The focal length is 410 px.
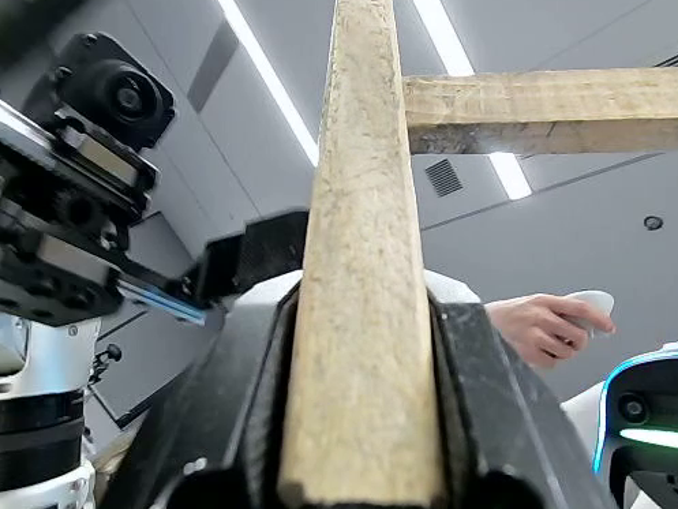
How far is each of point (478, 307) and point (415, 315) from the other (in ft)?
0.039

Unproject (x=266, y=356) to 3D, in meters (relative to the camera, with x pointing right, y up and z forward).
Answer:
(-0.011, -0.015, 0.063)

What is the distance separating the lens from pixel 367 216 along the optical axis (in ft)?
0.279

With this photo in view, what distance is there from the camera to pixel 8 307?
0.164 m

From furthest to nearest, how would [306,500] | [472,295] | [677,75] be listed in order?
1. [677,75]
2. [472,295]
3. [306,500]

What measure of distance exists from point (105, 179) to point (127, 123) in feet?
0.113

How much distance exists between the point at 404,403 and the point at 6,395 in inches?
10.16

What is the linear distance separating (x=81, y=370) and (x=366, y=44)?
0.247m

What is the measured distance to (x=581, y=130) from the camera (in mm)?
142

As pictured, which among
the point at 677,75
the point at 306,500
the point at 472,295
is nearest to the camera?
the point at 306,500

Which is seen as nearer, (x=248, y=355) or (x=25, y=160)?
(x=248, y=355)

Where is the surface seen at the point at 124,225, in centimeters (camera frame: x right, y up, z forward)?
(-8.5, 1.1, 17.3)

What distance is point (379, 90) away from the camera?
110 millimetres

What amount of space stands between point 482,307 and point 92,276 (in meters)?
0.146

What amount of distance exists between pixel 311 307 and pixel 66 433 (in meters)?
0.250

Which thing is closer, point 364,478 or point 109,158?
point 364,478

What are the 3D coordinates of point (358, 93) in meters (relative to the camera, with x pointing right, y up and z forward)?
(0.005, 0.043, 0.110)

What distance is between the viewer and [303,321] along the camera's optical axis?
0.071 metres

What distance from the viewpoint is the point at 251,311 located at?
0.233 feet

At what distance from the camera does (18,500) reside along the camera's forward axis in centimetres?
22.5

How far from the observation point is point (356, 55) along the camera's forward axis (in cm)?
12.0

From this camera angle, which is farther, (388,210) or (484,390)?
(388,210)

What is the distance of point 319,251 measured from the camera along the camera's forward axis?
0.080 metres
